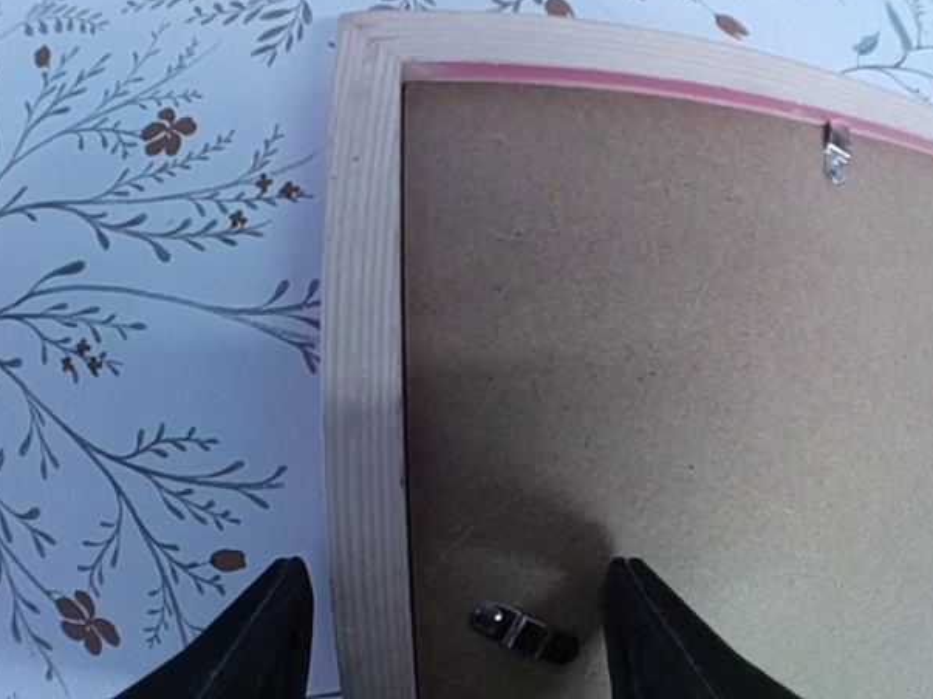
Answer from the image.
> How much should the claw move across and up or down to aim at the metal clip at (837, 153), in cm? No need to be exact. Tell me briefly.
Jog 12 centimetres to the right and 8 centimetres up.
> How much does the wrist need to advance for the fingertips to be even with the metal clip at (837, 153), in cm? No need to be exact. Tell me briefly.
7 centimetres more.
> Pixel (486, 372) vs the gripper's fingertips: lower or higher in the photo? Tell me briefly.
In the photo, pixel (486, 372) appears higher than the gripper's fingertips.
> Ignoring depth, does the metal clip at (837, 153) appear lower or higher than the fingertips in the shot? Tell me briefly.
In the shot, the metal clip at (837, 153) appears higher than the fingertips.
